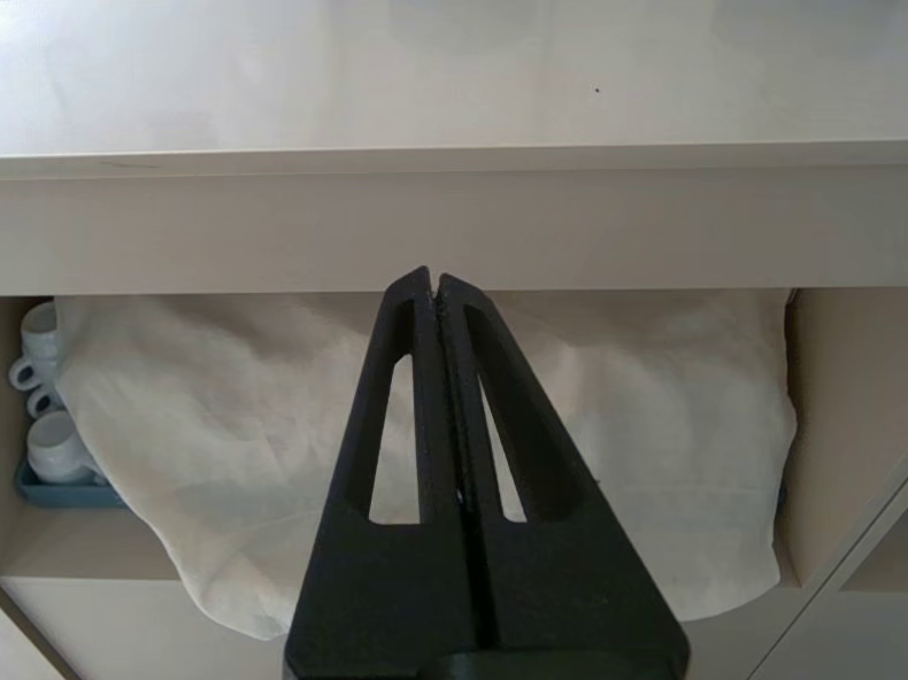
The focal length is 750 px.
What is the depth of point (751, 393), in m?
0.678
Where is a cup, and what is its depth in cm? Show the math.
Location: (60, 460)
Edge pixels: (38, 419), (73, 483)
Size in the image = sqrt((73 - 38)^2 + (483 - 419)^2) = 73 px
Real size: about 7.7 cm
Depth = focal length * real size / size in the image = 750 * 7.7 / 73 = 79.1 cm
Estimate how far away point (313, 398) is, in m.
0.690
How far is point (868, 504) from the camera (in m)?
0.608
